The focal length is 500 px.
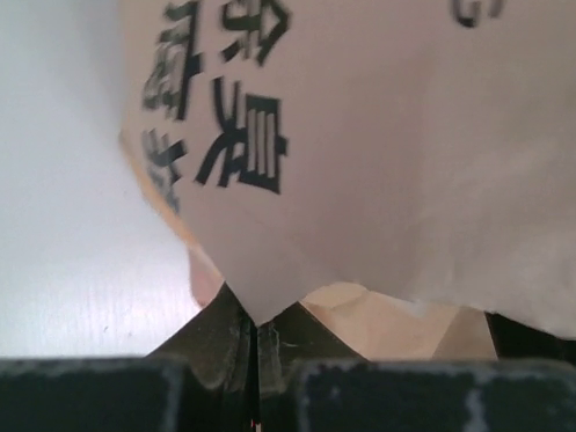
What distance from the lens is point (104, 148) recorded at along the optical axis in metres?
0.287

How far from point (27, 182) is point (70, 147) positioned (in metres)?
0.032

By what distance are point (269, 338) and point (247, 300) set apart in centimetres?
1.1

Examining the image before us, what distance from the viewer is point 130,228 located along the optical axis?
30.3cm

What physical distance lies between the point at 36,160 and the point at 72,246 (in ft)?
0.181

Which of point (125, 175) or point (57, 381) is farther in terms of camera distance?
point (125, 175)

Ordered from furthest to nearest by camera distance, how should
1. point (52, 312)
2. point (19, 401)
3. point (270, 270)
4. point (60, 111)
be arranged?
point (52, 312), point (60, 111), point (270, 270), point (19, 401)

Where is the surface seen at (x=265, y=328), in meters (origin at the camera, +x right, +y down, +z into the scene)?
(-0.004, 0.021, 0.092)

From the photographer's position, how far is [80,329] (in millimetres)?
311

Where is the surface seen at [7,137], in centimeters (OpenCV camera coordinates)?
(-15.7, -4.4, 26.9)

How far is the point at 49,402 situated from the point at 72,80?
277 millimetres

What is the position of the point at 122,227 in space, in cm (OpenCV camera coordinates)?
(-10.2, 0.7, 30.2)

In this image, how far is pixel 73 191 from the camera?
288 mm

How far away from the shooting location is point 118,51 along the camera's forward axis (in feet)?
0.901

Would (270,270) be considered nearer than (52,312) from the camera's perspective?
Yes

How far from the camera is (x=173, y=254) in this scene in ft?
1.036

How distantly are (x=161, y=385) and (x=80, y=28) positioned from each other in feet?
0.920

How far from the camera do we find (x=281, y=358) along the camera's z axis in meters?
0.078

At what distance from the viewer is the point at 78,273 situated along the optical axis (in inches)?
11.86

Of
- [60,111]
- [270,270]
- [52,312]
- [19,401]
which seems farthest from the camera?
[52,312]

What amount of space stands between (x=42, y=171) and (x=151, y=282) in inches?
3.71

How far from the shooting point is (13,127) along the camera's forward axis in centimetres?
26.9

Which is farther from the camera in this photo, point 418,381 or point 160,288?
point 160,288
